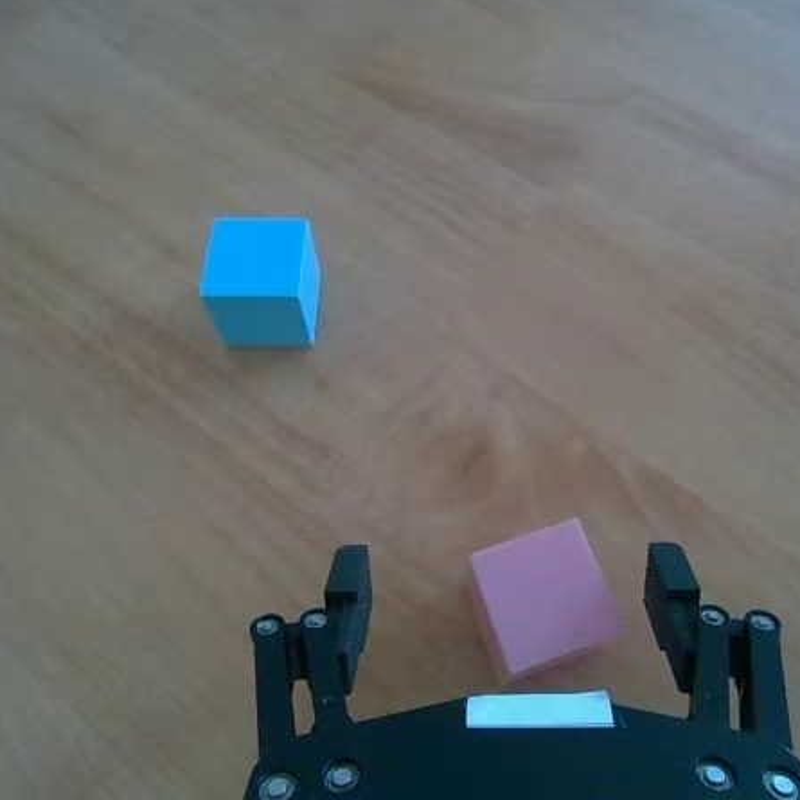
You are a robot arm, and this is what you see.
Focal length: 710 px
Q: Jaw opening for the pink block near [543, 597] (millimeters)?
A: From the image, the width of the pink block near [543, 597] is estimated at 31mm.
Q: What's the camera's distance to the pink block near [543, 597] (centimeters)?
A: The camera sees the pink block near [543, 597] at a depth of 17.2cm.
